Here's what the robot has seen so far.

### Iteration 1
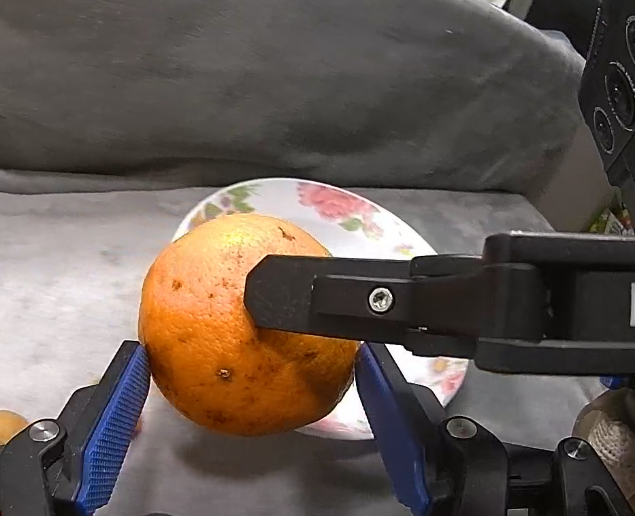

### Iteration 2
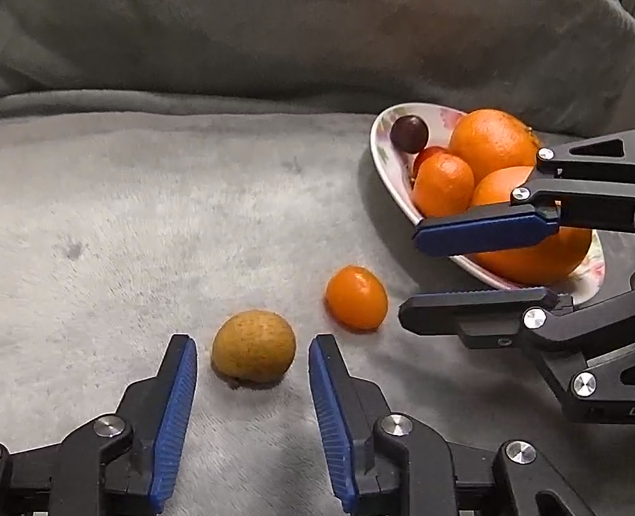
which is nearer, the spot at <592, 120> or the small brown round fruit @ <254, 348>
small brown round fruit @ <254, 348>
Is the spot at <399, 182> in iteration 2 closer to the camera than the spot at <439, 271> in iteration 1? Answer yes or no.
no
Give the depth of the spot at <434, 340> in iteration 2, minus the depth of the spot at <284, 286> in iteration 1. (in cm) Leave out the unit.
9.1
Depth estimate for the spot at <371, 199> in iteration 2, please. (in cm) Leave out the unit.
24.2
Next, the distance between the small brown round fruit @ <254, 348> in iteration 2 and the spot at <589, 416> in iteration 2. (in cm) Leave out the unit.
11.0
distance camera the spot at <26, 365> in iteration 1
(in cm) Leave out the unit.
16.1
